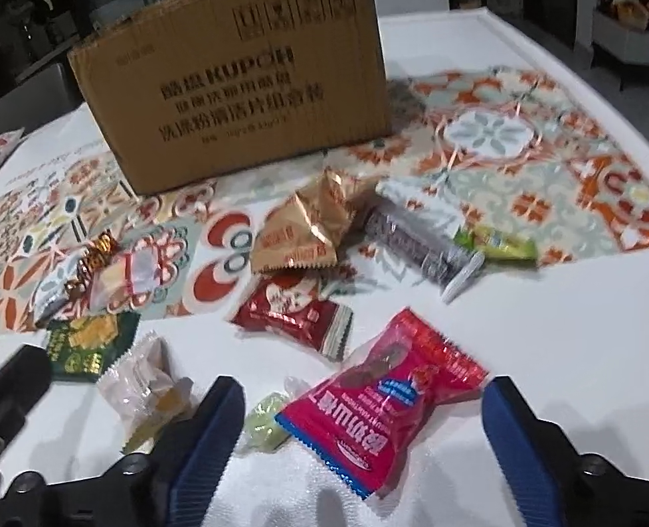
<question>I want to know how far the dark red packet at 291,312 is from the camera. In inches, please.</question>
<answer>8</answer>
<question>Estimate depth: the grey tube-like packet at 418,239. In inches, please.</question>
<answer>9</answer>
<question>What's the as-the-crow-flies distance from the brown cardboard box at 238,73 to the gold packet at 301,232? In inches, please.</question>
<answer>6</answer>
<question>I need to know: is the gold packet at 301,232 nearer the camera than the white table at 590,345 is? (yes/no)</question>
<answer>no</answer>
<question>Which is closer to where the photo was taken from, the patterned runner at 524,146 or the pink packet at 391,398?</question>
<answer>pink packet</answer>
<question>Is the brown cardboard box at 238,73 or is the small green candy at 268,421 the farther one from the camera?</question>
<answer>brown cardboard box</answer>
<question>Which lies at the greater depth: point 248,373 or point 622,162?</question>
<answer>point 622,162</answer>
